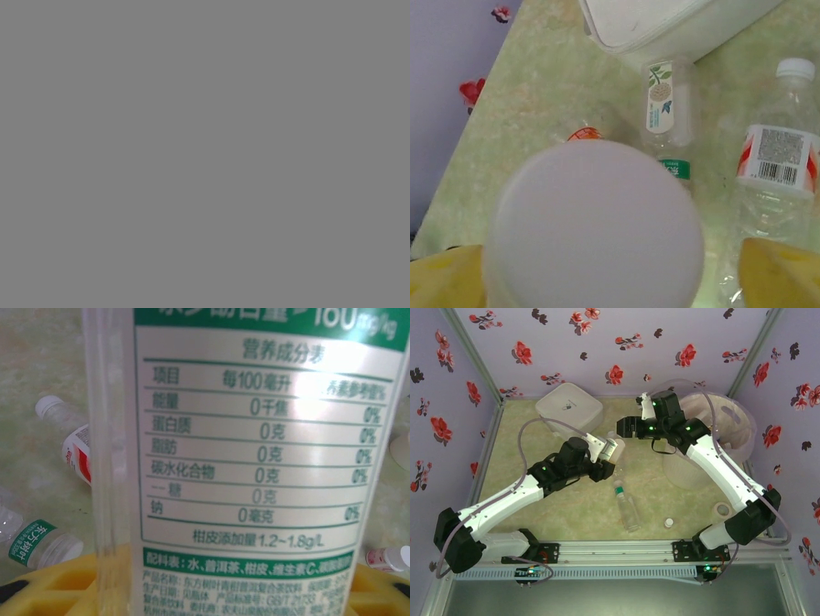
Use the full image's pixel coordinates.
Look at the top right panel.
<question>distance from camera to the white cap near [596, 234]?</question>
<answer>approximately 7.8 centimetres</answer>
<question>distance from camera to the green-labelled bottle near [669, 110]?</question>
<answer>approximately 37.0 centimetres</answer>
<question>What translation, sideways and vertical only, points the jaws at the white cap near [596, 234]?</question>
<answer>0.4 centimetres left; 1.7 centimetres up</answer>
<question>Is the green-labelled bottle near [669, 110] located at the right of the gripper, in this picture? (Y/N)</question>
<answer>Y</answer>
